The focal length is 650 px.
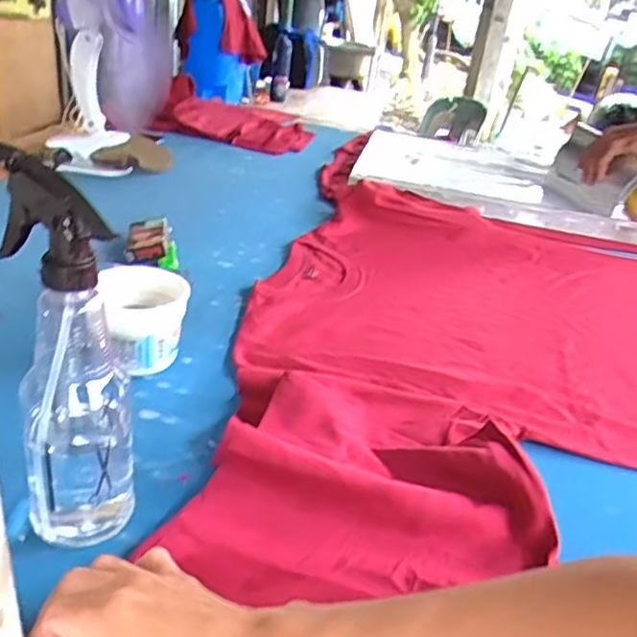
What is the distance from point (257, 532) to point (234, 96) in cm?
209.1

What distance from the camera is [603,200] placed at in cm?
126.9

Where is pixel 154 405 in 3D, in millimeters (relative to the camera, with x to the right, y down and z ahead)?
(-147, 78, 586)

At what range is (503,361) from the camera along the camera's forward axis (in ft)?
2.354

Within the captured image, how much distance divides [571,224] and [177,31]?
5.564 feet

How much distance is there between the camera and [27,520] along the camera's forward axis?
1.465 ft

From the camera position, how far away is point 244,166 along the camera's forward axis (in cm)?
127.6

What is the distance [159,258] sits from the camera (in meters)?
0.828

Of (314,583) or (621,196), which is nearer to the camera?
(314,583)

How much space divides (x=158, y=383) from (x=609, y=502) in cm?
41.2

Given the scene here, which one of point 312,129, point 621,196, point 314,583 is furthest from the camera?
point 312,129

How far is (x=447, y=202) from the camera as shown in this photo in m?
1.113

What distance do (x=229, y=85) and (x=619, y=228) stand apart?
60.21 inches

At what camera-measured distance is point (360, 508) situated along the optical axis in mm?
471

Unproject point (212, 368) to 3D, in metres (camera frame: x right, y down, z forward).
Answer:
(-0.105, 0.050, 0.647)

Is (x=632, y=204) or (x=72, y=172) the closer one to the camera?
(x=72, y=172)

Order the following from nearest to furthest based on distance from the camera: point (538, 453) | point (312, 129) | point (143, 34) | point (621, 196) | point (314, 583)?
point (314, 583) < point (538, 453) < point (143, 34) < point (621, 196) < point (312, 129)

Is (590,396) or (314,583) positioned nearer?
(314,583)

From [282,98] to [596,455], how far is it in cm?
234.8

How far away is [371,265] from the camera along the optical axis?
0.900 meters

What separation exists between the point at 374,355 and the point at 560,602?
390 mm

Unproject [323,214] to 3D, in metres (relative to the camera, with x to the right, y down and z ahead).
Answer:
(0.009, -0.176, 1.101)

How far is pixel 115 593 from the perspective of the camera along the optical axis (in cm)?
33.0
